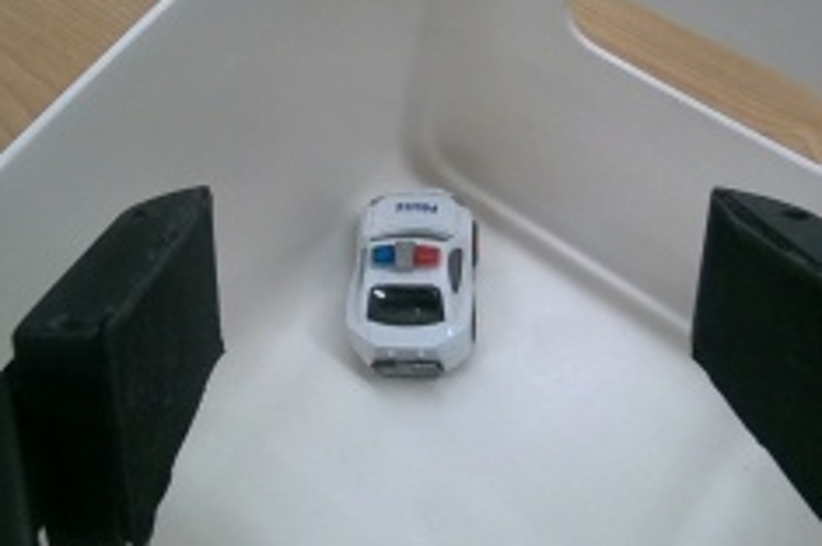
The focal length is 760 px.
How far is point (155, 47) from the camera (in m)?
0.15
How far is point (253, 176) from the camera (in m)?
0.21
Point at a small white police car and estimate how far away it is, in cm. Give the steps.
Location: (411, 302)
Endpoints: (408, 376), (416, 191)
Size in pixels = √((416 - 408)² + (376 - 191)²) = 185 px
Actual size ≈ 6.3 cm
Depth = focal length · actual size / size in pixels = 760 · 6.3 / 185 = 25.9 cm
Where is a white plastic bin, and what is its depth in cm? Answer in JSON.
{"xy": [362, 61], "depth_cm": 21.9}
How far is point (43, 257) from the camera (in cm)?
15.6
